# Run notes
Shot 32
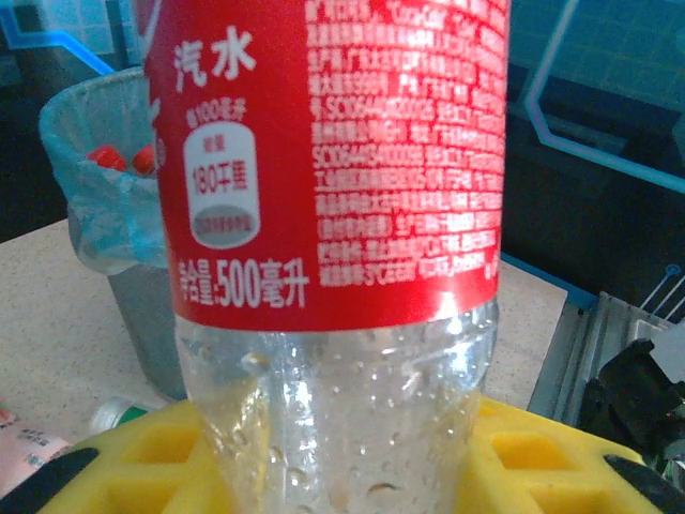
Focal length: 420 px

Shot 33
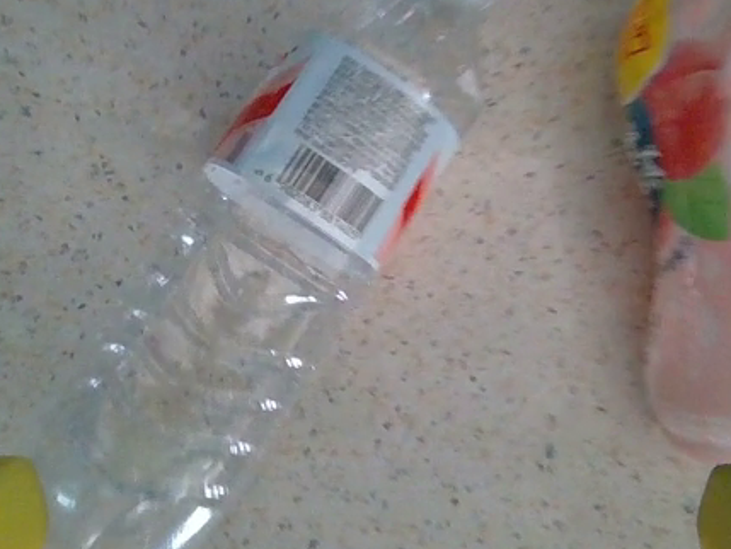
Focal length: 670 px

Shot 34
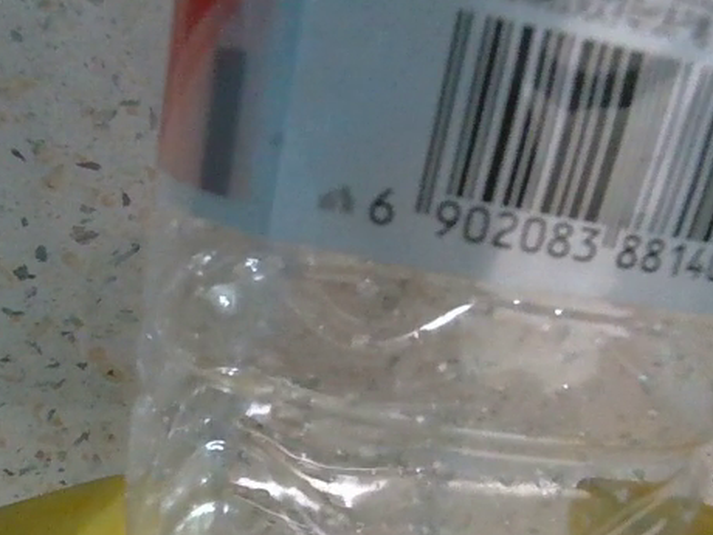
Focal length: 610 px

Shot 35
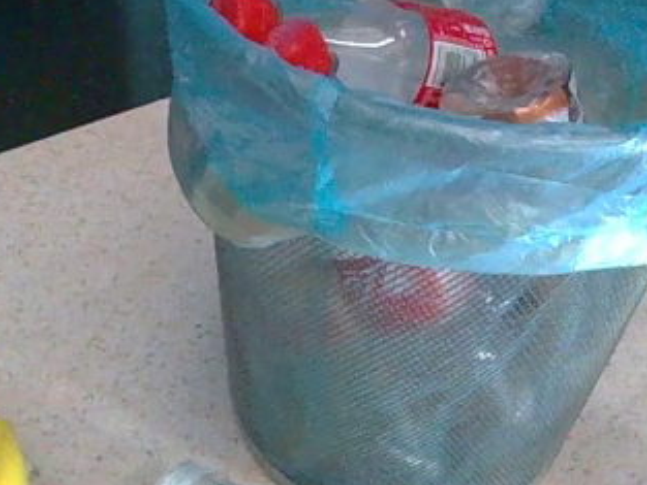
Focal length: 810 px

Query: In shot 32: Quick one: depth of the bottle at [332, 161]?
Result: Depth: 50 mm.
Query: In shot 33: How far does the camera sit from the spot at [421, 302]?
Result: 249 mm from the camera.
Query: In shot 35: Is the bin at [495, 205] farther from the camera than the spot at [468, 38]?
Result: Nope.
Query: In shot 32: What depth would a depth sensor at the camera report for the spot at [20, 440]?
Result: 334 mm from the camera.
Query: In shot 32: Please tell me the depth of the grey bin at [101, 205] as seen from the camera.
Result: Close to 250 mm.
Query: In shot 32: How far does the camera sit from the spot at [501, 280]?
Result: 685 mm, roughly.
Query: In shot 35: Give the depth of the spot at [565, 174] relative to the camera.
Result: I'd estimate 246 mm.
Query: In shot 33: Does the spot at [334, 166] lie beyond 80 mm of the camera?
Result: Yep.
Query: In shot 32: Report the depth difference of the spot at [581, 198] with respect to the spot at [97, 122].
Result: The spot at [581, 198] sits 293 mm further back.
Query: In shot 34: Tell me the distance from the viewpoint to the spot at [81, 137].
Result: Its depth is about 95 mm.
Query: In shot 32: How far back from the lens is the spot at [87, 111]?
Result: The spot at [87, 111] sits about 345 mm away.
